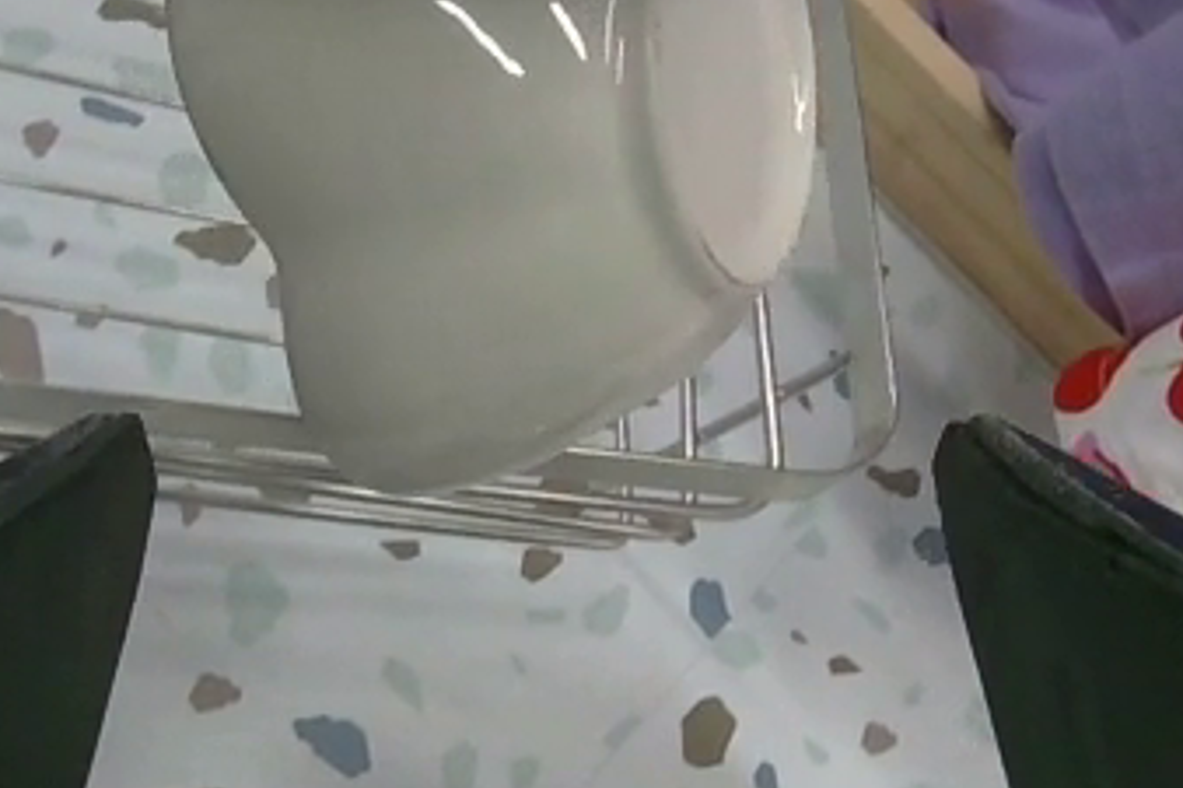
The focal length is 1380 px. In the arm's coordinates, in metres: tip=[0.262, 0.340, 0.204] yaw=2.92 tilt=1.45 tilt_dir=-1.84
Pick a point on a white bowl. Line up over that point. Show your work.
White bowl: at (453, 92)
Where the gripper would land: (536, 453)
Offset right in the image ~ -0.020 m
Offset up in the image ~ 0.021 m
Image right, in the arm's axes = (cos(yaw), sin(yaw)) = (cos(2.92), sin(2.92)) = (-0.976, 0.220)
Image up, in the arm's axes = (-sin(yaw), cos(yaw)) = (-0.220, -0.976)
Move = offset right * image right + offset up * image up = -0.020 * (-0.976, 0.220) + 0.021 * (-0.220, -0.976) = (0.015, -0.025) m
New position = tip + move = (0.262, 0.340) + (0.015, -0.025) = (0.277, 0.315) m
Distance to move = sqrt(0.015**2 + (-0.025)**2) = 0.029 m
Lined up already (within 0.02 m)? 0.029 >= 0.02, so no
